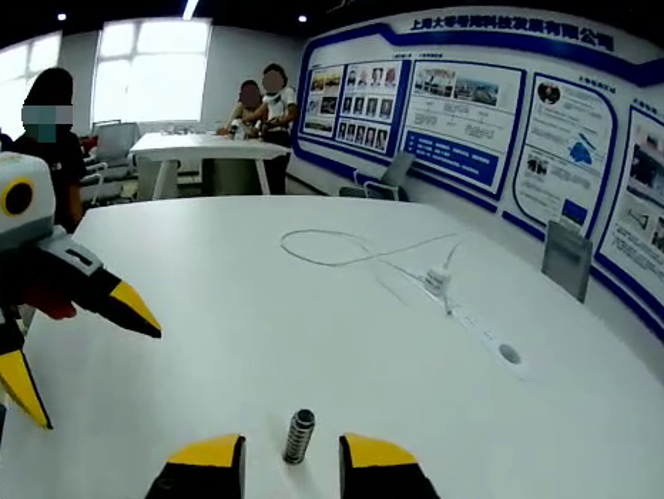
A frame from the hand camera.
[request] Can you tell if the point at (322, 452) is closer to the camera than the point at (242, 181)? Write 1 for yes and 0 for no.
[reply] 1
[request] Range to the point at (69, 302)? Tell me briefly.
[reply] The depth is 16.4 cm.
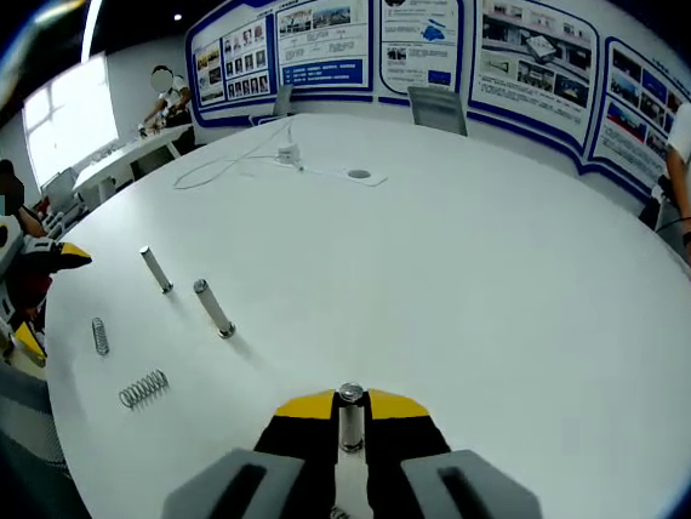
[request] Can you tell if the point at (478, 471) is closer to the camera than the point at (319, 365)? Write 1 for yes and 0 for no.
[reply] 1
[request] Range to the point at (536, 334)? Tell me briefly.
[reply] The depth is 18.1 cm.
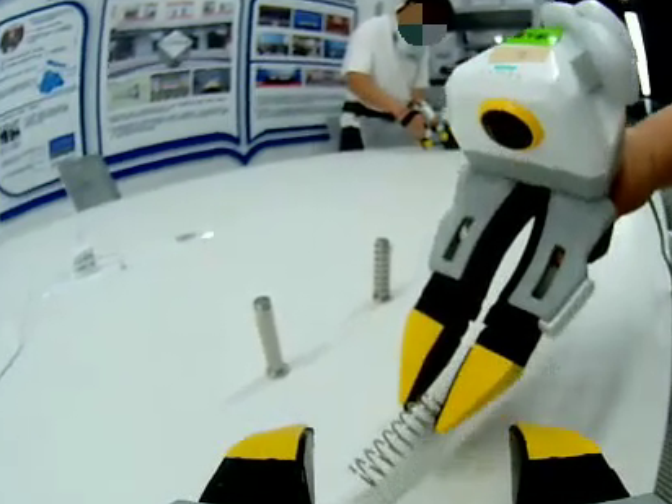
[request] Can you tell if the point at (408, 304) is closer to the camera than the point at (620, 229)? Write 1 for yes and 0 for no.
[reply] 1
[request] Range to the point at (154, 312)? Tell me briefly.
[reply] The depth is 31.3 cm.
